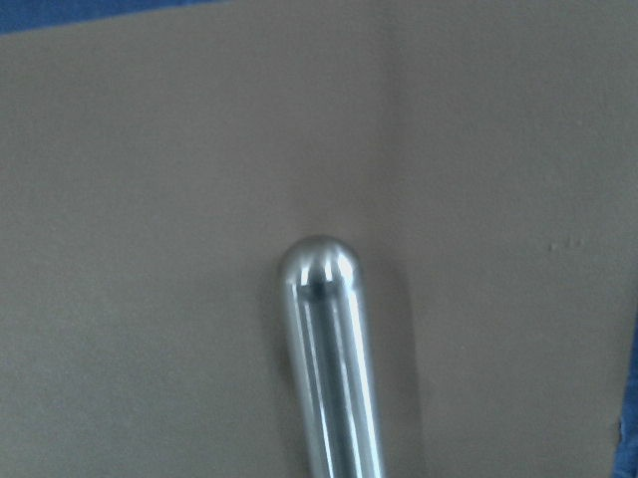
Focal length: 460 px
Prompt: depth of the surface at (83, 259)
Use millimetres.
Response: 145 millimetres

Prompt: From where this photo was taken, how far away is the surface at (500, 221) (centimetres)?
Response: 13.7 centimetres

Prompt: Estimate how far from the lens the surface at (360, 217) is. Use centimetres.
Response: 13.8 centimetres

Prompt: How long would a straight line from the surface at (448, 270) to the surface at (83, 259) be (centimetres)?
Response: 11.4 centimetres

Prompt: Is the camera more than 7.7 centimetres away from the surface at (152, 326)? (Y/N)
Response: Y

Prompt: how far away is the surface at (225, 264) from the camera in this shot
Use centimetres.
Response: 14.5 centimetres

